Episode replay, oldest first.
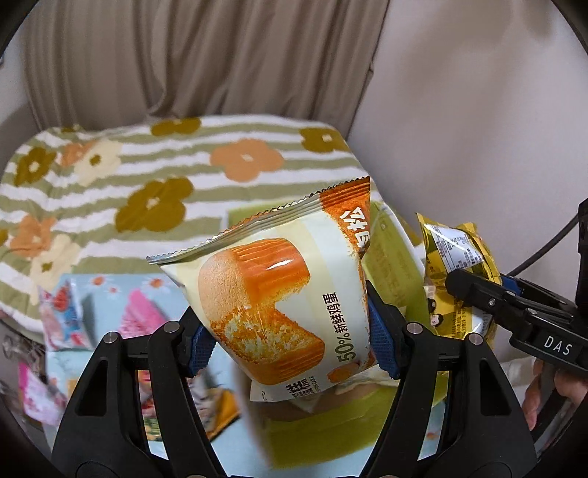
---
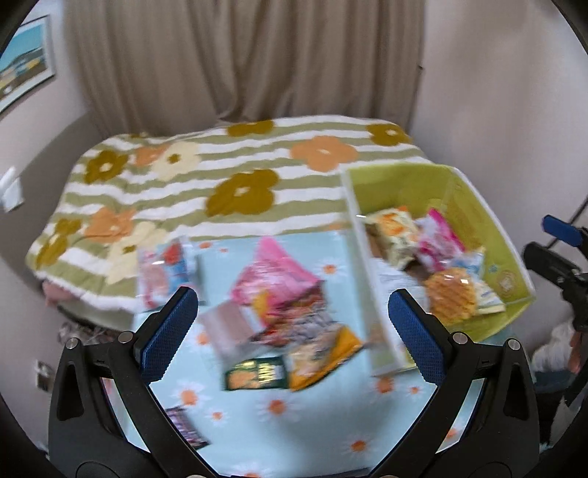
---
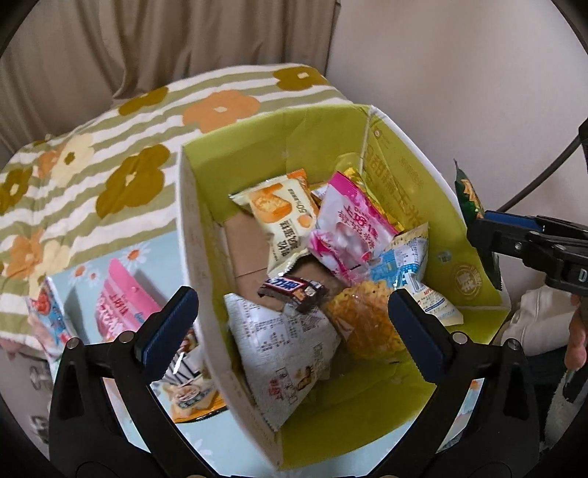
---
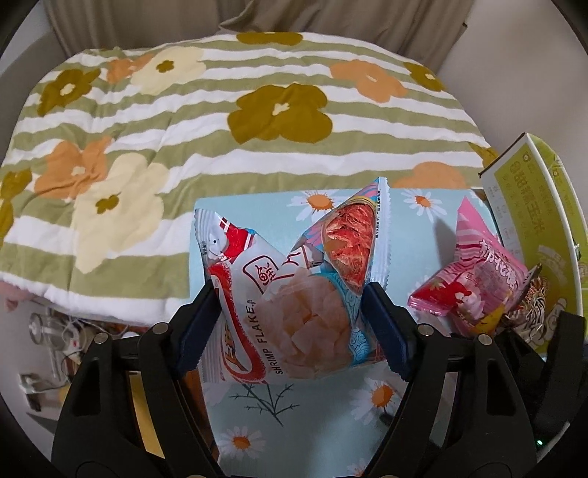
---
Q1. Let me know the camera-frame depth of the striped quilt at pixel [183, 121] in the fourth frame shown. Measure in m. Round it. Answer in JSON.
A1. {"value_m": 0.46}

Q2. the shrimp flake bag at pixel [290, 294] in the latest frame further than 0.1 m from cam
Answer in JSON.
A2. {"value": false}

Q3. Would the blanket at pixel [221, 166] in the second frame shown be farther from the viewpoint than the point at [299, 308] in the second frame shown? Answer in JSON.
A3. {"value": true}

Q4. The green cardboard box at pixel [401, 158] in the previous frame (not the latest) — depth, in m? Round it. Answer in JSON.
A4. {"value_m": 0.24}

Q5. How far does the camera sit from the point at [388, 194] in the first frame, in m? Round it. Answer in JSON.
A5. {"value_m": 1.05}

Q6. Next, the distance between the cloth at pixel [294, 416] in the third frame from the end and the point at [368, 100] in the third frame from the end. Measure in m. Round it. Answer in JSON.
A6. {"value_m": 1.52}

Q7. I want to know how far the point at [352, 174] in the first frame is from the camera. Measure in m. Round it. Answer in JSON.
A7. {"value_m": 0.90}

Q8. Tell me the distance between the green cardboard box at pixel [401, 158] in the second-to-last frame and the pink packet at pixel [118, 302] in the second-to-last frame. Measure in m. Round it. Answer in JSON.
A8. {"value_m": 0.37}

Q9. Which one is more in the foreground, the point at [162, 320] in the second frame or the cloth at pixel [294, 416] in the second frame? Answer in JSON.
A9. {"value": "point at [162, 320] in the second frame"}

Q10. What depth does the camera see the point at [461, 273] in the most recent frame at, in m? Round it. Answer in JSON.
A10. {"value_m": 0.15}

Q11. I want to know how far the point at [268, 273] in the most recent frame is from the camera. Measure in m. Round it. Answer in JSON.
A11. {"value_m": 0.09}

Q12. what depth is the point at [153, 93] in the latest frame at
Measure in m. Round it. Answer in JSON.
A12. {"value_m": 0.50}

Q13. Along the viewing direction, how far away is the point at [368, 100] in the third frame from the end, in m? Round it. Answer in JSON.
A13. {"value_m": 1.23}

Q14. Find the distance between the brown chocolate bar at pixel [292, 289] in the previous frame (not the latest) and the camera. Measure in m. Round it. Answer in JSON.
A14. {"value_m": 0.21}

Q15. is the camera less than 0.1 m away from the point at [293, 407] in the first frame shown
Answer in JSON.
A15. {"value": false}

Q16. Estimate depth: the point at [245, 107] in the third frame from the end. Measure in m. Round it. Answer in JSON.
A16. {"value_m": 1.23}

